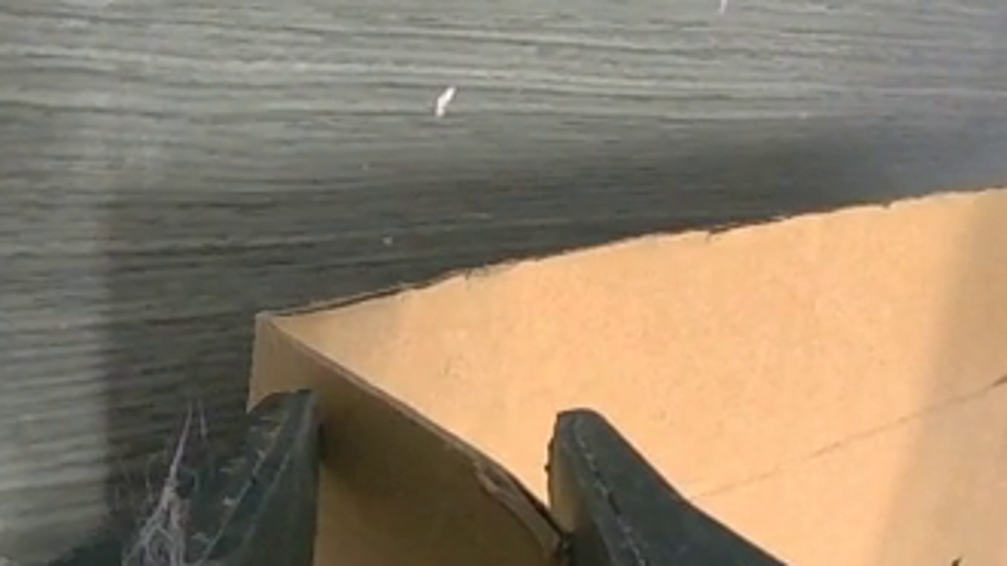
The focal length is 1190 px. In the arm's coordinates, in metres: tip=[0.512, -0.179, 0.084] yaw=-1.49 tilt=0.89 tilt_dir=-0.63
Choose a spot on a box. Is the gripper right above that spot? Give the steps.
Box: at (935, 397)
Spot straight below the gripper: (421, 408)
Offset right in the picture ≈ 0.196 m
Offset up in the picture ≈ -0.052 m
Picture right, in the arm's axes = (cos(yaw), sin(yaw)) = (cos(-1.49), sin(-1.49)) = (0.081, -0.997)
Picture up, in the arm's axes = (-sin(yaw), cos(yaw)) = (0.997, 0.081)
Move = offset right * picture right + offset up * picture up = 0.196 * (0.081, -0.997) + (-0.052) * (0.997, 0.081) = (-0.036, -0.200) m
New position = tip + move = (0.512, -0.179) + (-0.036, -0.200) = (0.476, -0.379) m
Length of the move = sqrt((-0.036)^2 + (-0.200)^2) = 0.203 m
Lined up (within 0.02 m)? 0.203 >= 0.02, so no
